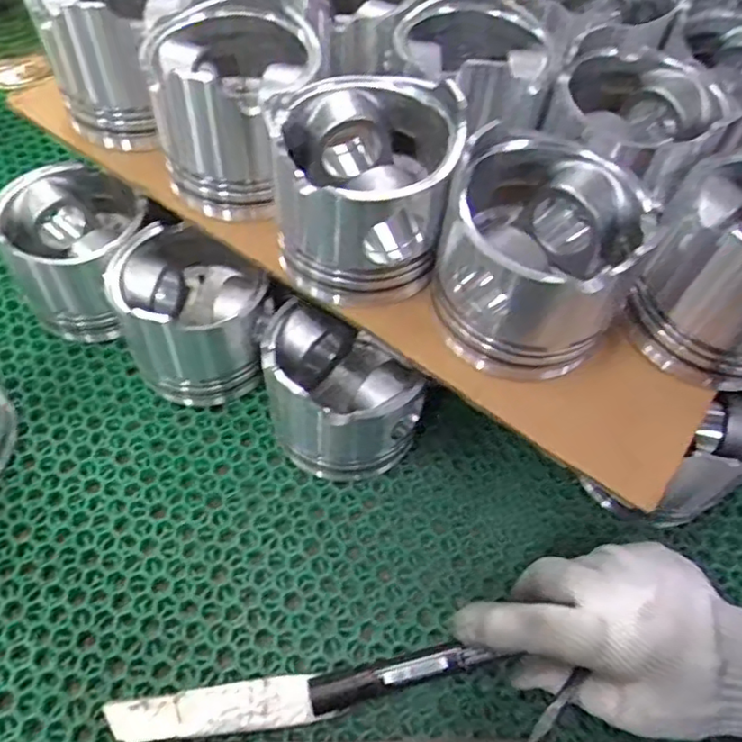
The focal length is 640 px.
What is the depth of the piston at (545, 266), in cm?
31.6
